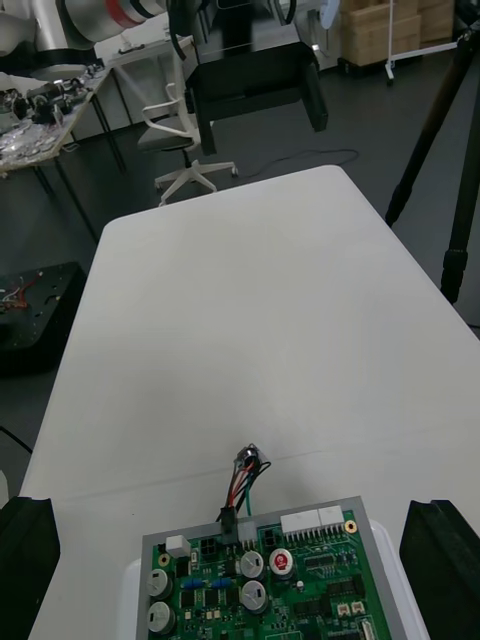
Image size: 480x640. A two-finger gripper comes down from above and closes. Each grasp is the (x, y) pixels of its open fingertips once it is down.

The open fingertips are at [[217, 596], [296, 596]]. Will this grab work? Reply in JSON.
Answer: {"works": true}

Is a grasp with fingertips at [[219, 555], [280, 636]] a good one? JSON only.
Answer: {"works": true}

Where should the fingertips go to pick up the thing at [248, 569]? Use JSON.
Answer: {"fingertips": [[242, 549], [273, 618]]}

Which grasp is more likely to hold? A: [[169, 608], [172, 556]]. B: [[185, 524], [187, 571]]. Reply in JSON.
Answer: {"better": "B", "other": "finger_hits_object"}

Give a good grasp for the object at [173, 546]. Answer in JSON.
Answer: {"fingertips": [[179, 571], [181, 527]]}

